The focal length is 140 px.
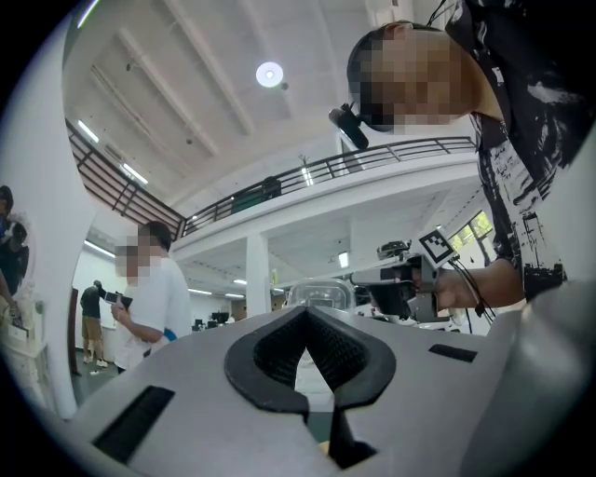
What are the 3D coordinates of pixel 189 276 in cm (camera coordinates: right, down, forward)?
(-344.4, 121.2, 368.5)

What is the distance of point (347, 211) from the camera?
5.442 ft

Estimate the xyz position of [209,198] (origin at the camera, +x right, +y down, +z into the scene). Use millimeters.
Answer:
(-3610, -1570, 5035)

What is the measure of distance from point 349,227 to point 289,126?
3161 mm

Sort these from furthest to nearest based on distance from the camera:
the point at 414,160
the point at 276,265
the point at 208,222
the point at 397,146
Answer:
the point at 276,265, the point at 208,222, the point at 397,146, the point at 414,160

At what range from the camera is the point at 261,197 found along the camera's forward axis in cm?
232.8

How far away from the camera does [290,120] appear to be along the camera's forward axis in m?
3.280

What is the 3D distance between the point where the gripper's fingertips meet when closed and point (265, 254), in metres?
1.764

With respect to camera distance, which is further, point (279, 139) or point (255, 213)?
point (279, 139)

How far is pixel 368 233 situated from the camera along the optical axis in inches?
102.24

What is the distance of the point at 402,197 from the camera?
4.997 ft

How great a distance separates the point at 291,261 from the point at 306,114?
4.105 meters

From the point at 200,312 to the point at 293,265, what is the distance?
4315 mm

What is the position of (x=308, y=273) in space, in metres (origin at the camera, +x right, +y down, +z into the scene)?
(0.306, 1.178, 4.537)

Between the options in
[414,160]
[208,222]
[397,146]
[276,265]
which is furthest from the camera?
[276,265]

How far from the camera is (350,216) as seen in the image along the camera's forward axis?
201.3cm

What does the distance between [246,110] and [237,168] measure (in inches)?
66.70

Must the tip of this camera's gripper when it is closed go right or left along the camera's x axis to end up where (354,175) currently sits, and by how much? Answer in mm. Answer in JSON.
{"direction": "right", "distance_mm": 693}

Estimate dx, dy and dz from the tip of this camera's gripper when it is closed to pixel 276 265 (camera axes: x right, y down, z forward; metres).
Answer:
(-0.595, 0.638, 3.374)

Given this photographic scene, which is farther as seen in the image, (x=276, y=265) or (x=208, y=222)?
(x=276, y=265)

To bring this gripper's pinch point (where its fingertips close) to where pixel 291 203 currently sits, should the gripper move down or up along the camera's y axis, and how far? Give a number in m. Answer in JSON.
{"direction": "up", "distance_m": 0.495}

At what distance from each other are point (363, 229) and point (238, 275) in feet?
11.899

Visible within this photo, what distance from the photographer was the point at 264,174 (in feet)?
15.452

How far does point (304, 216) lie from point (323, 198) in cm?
32.9

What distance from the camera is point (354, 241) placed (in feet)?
9.115

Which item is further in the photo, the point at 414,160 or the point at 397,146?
the point at 397,146

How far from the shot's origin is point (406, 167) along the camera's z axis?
1.479m
